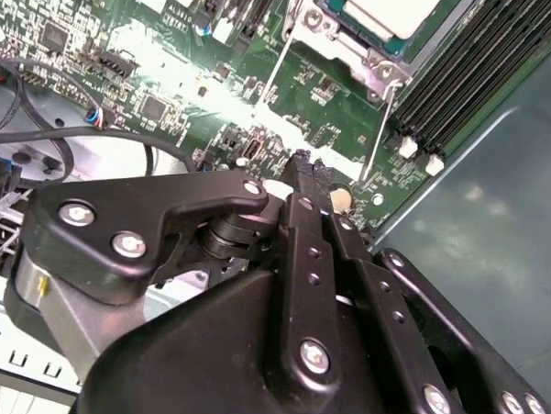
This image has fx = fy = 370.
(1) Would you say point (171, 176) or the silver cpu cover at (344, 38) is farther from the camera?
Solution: The silver cpu cover at (344, 38).
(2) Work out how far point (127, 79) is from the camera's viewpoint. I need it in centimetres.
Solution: 19.7cm.
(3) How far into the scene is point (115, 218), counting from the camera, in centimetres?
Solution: 7.4cm.
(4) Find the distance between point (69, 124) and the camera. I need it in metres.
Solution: 0.224m.
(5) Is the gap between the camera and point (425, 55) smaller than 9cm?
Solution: No.
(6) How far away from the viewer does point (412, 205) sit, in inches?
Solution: 9.1in.
